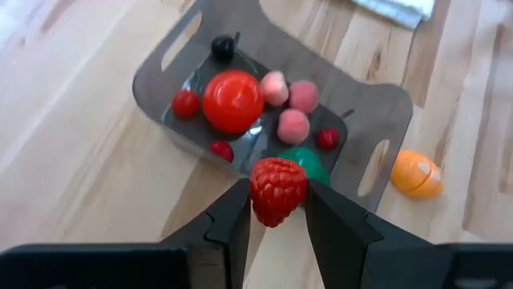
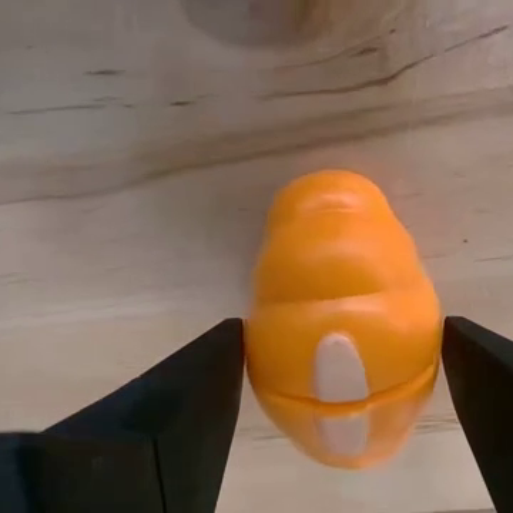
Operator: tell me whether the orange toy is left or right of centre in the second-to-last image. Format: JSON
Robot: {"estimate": "right"}
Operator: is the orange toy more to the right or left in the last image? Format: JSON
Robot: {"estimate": "right"}
